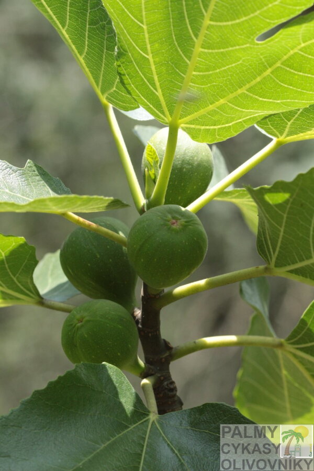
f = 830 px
<question>What depth would a depth sensor at the camera report for the large green leaf located at column 53, row 279 (cm)? A rough figure will do.</question>
<answer>57 cm</answer>
<question>depth from camera for the leaf stalk located at column 210, row 284
I need it in cm. A rough figure will do.</question>
<answer>41 cm</answer>
<question>How far does the camera sit from the unripe fig located at column 100, row 264 (cm)? A rough figure will do.</question>
<answer>43 cm</answer>
<question>depth of the spot at column 168, row 213
I need it in cm. A rough figure will do.</question>
<answer>39 cm</answer>
<question>Length of the straight line joining the large green leaf located at column 53, row 279 and the leaf stalk located at column 210, row 284 (cm)? A rough figure will do.</question>
<answer>20 cm</answer>
<question>What's the distance between the spot at column 155, row 383 and the unripe fig located at column 100, row 264 (cm)? A rough figure will do.</question>
<answer>7 cm</answer>
<question>does the camera sit more than 20 cm from the spot at column 155, row 383
Answer yes or no.</question>
<answer>yes</answer>
<question>At what distance from the camera does the spot at column 289, row 46 appear (cm)? A rough figure will do.</question>
<answer>36 cm</answer>
